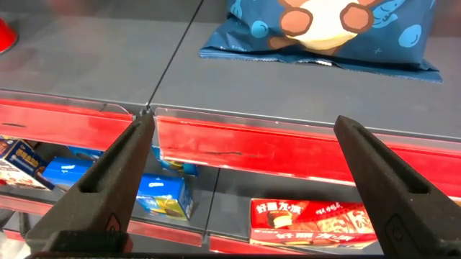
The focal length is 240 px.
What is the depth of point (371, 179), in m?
0.091
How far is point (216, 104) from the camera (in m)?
0.190
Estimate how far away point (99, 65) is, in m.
0.231
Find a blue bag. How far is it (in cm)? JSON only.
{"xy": [364, 35], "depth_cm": 17.5}
